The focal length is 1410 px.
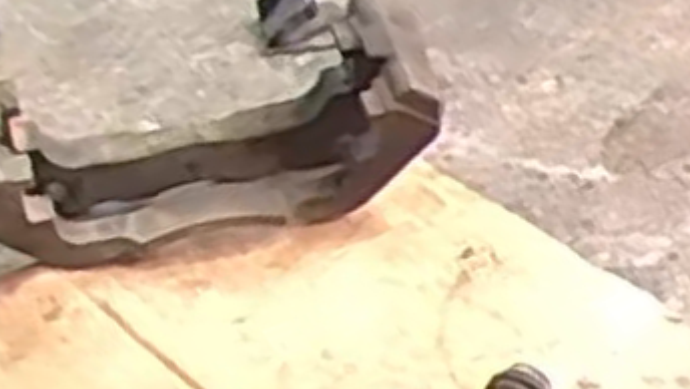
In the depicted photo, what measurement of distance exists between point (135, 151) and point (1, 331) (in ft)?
0.329

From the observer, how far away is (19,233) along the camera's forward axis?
0.531 metres

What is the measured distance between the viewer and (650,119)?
0.654 meters

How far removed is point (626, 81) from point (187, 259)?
0.248 m

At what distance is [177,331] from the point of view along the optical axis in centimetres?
51.9

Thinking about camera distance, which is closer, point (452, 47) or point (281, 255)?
point (281, 255)

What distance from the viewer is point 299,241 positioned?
1.849 feet

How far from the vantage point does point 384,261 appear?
559mm

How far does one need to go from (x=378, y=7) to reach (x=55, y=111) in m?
0.175

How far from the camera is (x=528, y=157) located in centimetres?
63.2

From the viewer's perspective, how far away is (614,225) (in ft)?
1.944

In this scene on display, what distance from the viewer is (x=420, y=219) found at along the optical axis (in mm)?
579

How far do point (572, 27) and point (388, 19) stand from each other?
19.3 centimetres

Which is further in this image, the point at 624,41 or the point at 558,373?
the point at 624,41

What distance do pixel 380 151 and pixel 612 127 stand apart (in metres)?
0.149

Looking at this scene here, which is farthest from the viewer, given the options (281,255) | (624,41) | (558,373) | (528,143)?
(624,41)

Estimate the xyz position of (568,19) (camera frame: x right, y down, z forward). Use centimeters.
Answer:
(11.6, -9.1, 73.1)

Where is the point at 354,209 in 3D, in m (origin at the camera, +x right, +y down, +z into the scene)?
(0.004, 0.006, 0.573)

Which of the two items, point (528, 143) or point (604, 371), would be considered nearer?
point (604, 371)

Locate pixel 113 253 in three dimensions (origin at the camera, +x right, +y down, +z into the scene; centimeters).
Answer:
(-9.1, 2.3, 55.1)

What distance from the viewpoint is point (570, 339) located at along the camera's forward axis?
1.687 ft

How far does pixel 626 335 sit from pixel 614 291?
3.2 centimetres

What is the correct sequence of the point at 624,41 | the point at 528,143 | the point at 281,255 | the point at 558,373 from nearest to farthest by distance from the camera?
the point at 558,373 < the point at 281,255 < the point at 528,143 < the point at 624,41
